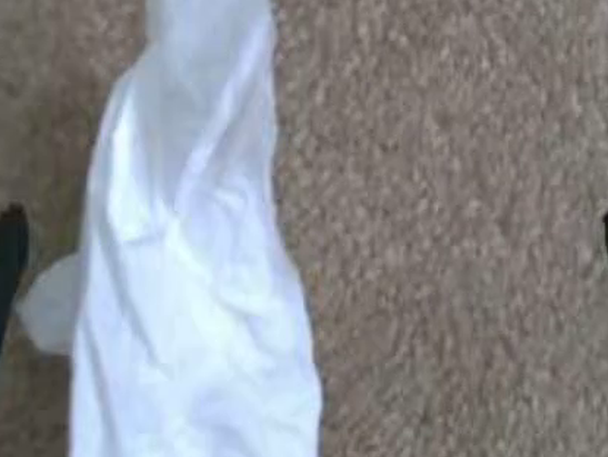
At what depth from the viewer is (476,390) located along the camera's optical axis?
0.586 feet

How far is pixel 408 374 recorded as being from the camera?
0.577 feet

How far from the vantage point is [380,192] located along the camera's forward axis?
17.9cm

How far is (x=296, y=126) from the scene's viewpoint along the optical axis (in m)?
0.175

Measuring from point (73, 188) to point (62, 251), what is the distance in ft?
0.038

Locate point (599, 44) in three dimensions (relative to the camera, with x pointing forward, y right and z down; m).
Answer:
(0.193, 0.078, -0.037)

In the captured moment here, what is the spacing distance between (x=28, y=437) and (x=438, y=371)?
98 mm

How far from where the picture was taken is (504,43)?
0.189 meters

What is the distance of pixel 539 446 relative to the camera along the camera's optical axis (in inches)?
7.08

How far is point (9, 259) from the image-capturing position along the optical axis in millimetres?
117

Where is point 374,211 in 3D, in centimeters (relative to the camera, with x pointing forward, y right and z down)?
(17.8, 1.7, -0.3)

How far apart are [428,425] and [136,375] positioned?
86 millimetres

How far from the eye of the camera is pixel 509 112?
18.7cm

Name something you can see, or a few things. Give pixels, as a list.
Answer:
- twisted white tissue (189, 295)

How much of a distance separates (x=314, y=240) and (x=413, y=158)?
30mm
